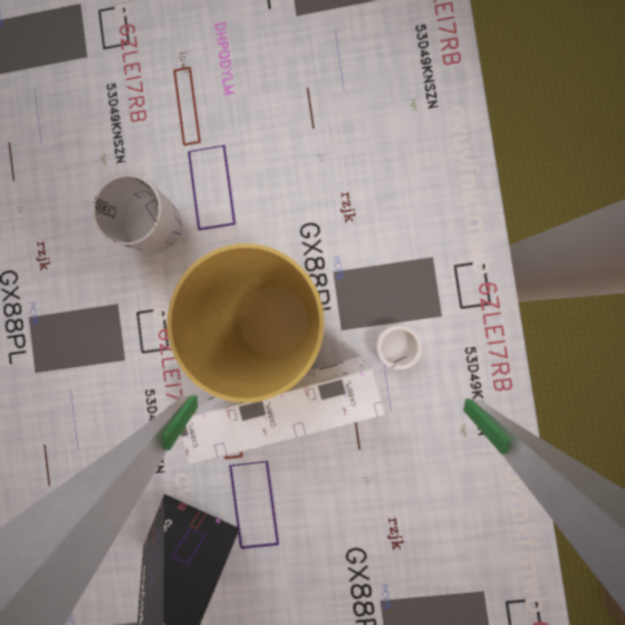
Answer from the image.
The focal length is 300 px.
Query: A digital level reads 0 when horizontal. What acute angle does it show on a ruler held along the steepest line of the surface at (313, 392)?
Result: 1 deg
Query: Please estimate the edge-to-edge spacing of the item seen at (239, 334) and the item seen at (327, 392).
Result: 0.2 in
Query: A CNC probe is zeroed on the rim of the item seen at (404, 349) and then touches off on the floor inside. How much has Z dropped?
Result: 0.4 in
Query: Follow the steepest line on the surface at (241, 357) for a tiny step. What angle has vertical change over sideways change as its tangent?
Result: 76 deg
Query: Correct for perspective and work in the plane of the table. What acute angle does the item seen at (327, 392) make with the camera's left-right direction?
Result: 15 deg
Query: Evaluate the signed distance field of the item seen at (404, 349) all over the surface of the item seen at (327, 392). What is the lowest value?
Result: 0.4 in
